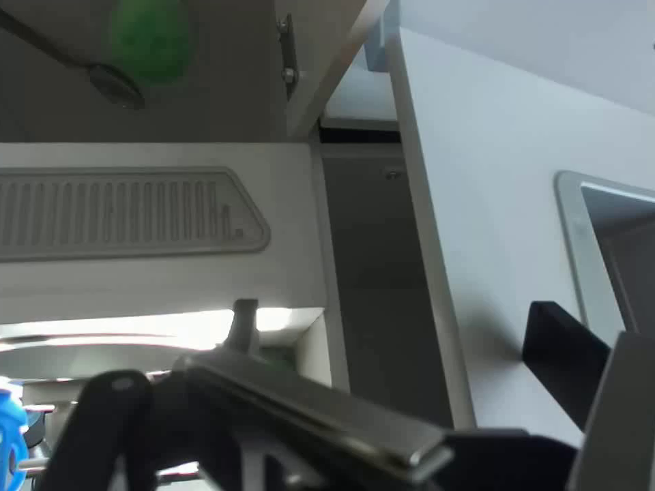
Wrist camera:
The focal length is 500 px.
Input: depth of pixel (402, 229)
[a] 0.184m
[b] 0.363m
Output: b
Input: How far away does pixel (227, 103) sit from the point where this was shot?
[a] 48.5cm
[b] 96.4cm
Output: a
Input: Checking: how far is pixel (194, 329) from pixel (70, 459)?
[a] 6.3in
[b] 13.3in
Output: a
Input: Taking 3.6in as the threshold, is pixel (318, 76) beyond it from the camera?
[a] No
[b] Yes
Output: b
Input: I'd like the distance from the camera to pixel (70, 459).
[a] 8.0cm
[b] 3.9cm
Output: a
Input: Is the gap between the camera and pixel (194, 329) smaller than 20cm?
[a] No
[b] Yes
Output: a
